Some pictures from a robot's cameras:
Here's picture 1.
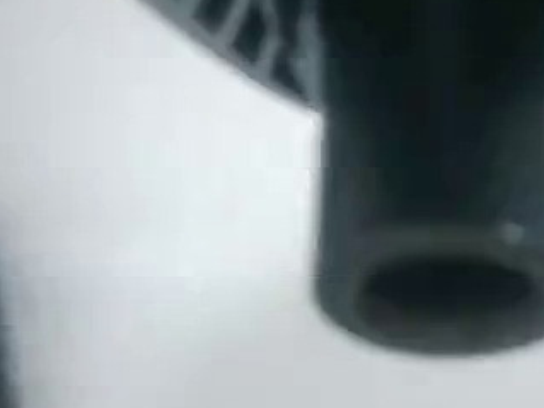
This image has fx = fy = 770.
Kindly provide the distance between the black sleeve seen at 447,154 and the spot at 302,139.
92 millimeters
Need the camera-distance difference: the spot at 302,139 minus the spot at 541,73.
83 millimeters
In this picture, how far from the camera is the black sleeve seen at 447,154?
96 millimeters
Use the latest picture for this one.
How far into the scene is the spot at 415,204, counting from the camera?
95 millimeters
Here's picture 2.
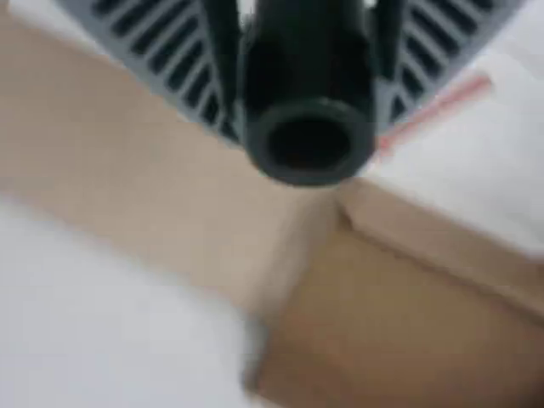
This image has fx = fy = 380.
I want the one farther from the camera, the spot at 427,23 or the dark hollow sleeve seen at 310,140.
The dark hollow sleeve seen at 310,140
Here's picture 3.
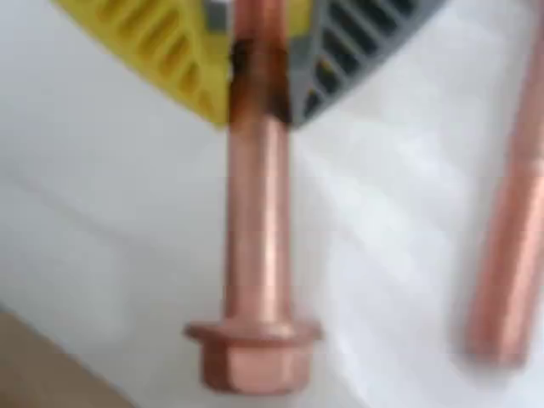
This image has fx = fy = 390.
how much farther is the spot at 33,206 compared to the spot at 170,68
48 millimeters
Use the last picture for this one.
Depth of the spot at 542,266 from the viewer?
145 millimeters
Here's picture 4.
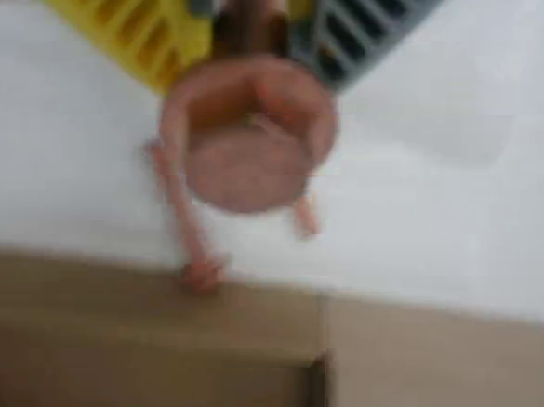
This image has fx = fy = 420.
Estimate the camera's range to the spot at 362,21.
71 millimeters
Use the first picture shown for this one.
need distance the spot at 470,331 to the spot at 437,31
45 millimeters
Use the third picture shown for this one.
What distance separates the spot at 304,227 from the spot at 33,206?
95 millimeters
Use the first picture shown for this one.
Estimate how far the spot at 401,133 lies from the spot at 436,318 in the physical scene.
32 millimeters
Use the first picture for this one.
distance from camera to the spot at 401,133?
99 millimeters
